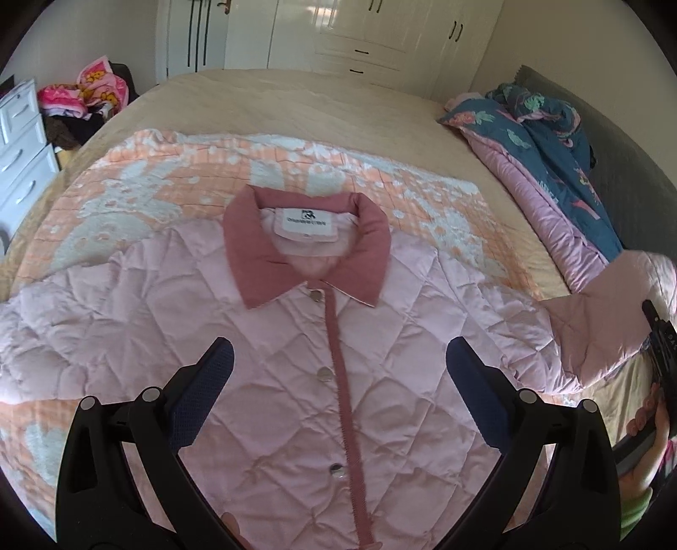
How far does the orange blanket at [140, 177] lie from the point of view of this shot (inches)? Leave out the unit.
14.9
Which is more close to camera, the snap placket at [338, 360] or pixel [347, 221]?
snap placket at [338, 360]
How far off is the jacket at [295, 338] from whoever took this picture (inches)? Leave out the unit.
10.4
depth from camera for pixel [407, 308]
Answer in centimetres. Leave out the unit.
31.3
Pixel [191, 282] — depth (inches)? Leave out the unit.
10.5
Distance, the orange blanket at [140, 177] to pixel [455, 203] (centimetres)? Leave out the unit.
67.8
